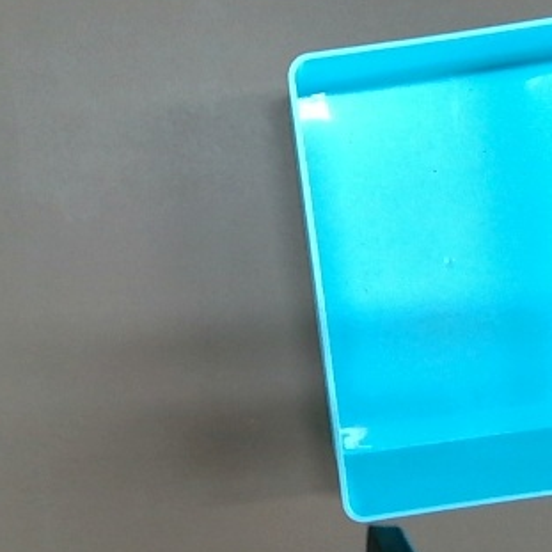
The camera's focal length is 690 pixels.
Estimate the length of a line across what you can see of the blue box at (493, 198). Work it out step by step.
True size: about 31.9 cm
Edges: (472, 31), (532, 496)
Size in the image = sqrt((532 - 472)^2 + (496 - 31)^2) = 469 px
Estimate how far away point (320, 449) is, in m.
0.57
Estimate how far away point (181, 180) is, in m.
0.55
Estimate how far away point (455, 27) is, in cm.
52.8
